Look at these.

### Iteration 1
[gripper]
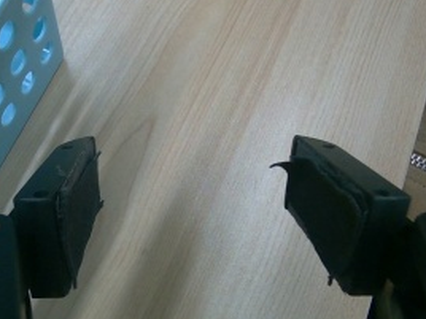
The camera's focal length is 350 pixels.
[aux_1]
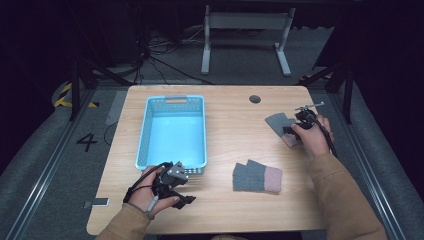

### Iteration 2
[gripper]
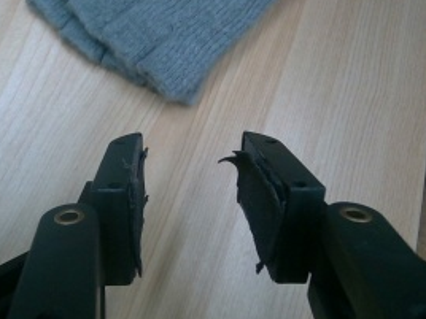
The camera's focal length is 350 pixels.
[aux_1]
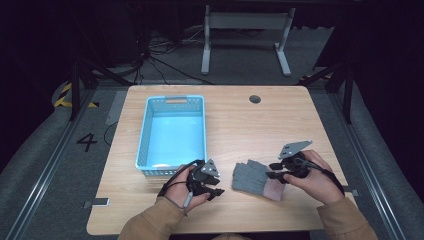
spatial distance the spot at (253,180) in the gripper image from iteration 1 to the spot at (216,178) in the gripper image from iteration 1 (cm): 2
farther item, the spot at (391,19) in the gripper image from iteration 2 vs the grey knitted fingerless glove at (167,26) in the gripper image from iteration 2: spot at (391,19) in the gripper image from iteration 2
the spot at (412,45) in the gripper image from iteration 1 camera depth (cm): 21
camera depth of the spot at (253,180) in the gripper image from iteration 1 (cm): 16
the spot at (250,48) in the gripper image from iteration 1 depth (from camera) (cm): 18
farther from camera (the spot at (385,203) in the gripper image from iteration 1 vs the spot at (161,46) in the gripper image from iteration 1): spot at (161,46) in the gripper image from iteration 1
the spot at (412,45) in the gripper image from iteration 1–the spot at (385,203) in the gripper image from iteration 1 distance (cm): 17
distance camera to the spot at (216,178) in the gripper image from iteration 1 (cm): 16
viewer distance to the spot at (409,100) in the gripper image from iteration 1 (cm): 20
